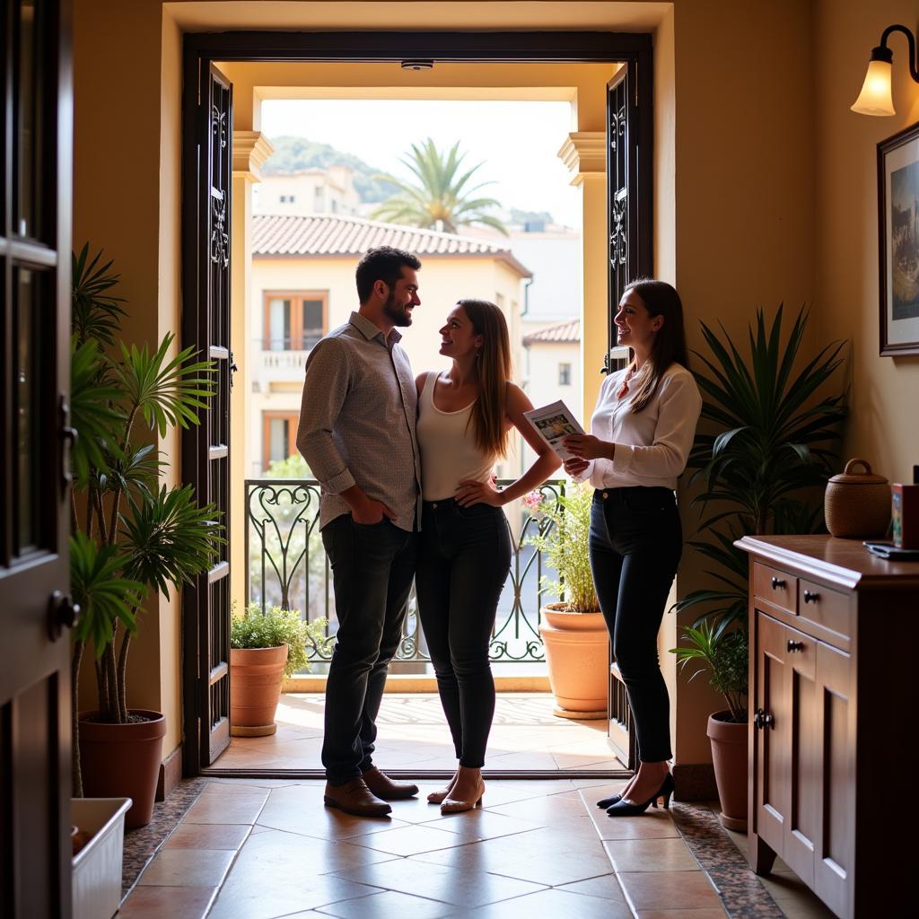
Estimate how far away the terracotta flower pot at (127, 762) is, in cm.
361.5
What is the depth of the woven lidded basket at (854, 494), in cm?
306.4
